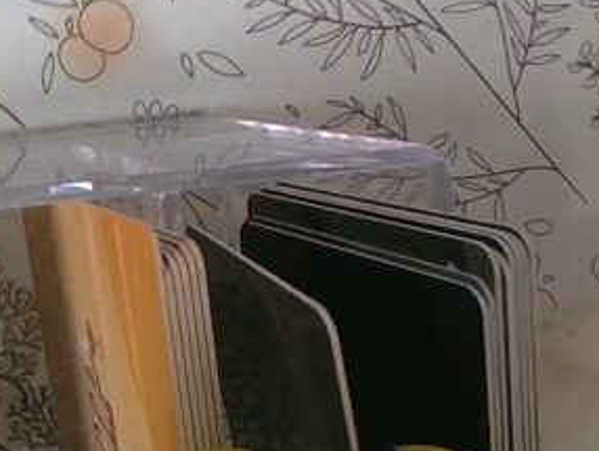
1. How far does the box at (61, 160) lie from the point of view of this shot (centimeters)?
13.4 centimeters
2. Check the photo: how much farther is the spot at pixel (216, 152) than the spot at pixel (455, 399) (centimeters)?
4.9 centimeters
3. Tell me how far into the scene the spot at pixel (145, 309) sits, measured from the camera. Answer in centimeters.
9.6 centimeters
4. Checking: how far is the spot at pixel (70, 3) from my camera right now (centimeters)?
14.7 centimeters
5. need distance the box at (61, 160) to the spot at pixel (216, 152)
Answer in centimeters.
2.6 centimeters
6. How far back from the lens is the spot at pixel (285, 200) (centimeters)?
11.5 centimeters
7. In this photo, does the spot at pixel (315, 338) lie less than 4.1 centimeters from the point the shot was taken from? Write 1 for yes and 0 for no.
0
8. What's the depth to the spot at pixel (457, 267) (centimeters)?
9.0 centimeters
